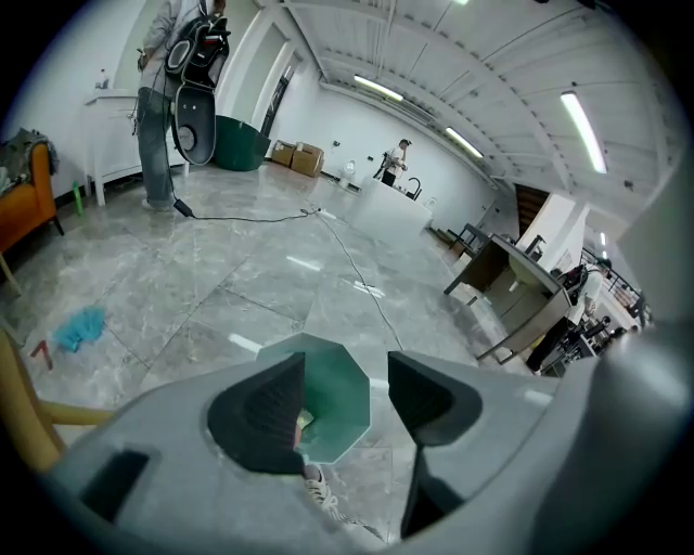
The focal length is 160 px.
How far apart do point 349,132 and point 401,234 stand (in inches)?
168.33

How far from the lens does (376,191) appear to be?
1.552 meters

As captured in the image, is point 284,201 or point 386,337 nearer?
point 386,337

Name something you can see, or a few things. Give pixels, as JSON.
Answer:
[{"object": "trash", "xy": [306, 420]}, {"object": "bin", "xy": [333, 404]}]

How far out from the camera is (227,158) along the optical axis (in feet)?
5.300

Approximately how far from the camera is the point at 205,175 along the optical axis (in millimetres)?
1349

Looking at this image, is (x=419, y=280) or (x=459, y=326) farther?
(x=419, y=280)

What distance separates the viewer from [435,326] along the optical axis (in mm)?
1037

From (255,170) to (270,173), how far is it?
255 millimetres

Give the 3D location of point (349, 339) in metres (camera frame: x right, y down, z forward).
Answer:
(0.012, 0.297, 0.688)

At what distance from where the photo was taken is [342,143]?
415.4cm

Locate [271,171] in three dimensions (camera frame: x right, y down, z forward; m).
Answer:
(-1.319, -1.765, 2.464)

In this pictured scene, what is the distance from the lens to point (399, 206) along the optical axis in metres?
1.630

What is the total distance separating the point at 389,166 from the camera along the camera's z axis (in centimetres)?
330.9

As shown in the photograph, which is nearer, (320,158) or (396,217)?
(396,217)

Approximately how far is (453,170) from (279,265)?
601.0 cm

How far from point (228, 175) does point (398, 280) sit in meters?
2.286

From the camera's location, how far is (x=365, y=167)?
4.541m
